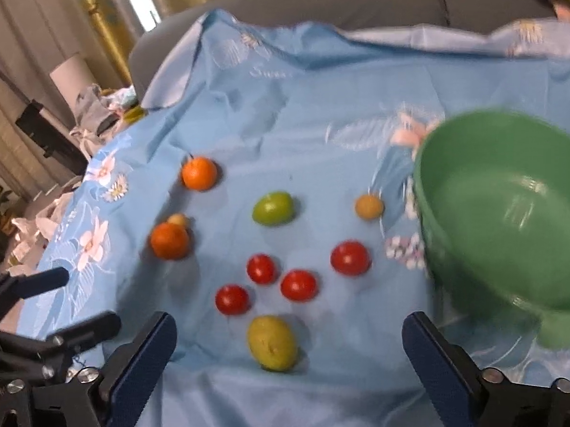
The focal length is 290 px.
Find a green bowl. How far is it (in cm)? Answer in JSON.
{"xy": [528, 223], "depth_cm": 21.1}
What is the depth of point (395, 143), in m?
0.287
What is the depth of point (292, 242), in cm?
28.5
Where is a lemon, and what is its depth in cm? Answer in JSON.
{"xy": [271, 340], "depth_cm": 19.5}
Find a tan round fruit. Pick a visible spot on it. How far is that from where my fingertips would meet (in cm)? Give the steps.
Where the fingertips would meet: pixel (292, 312), depth ≈ 12.9 cm
Tan round fruit: pixel (369, 206), depth ≈ 26.2 cm
Ahead = object depth − fingertip depth = 26.2 − 12.9 = 13.3 cm
Right of the fingertips ≈ 7.2 cm
Down from the fingertips ≈ -5.9 cm
Distance = √(ahead² + right² + down²) = √(13.3² + 7.2² + (-5.9)²) = 16.2 cm
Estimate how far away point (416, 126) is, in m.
0.298
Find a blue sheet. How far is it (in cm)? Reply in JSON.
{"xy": [316, 114], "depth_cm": 39.6}
